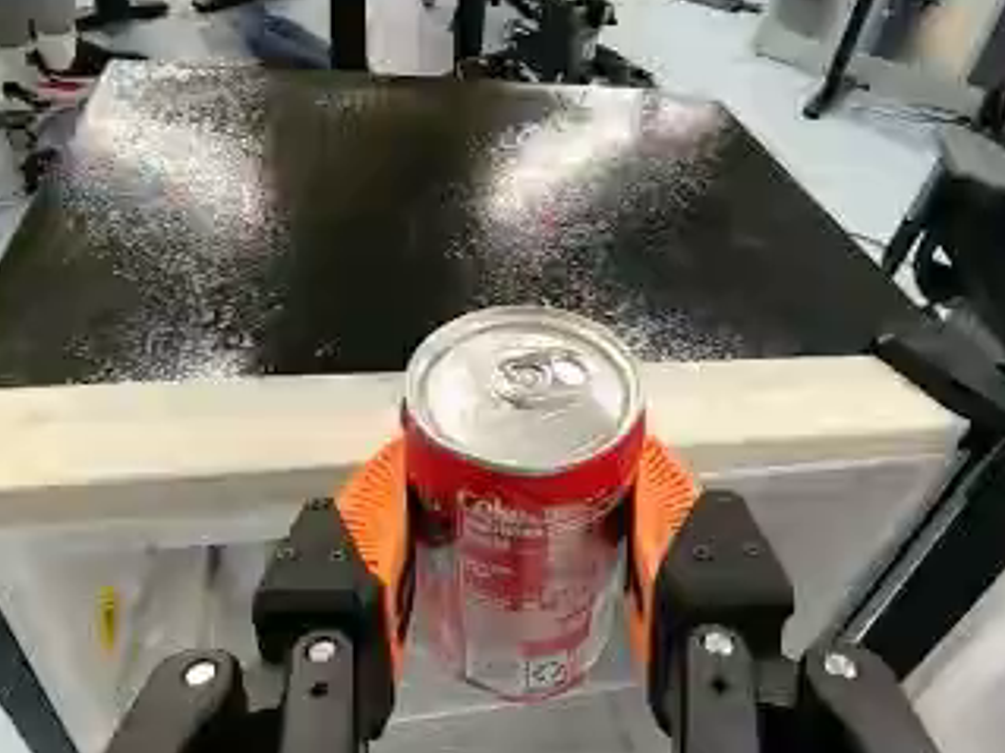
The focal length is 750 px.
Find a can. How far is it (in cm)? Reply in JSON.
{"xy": [524, 411], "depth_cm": 17.3}
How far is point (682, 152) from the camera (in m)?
0.536
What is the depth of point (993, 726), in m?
0.323
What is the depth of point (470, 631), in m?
0.198
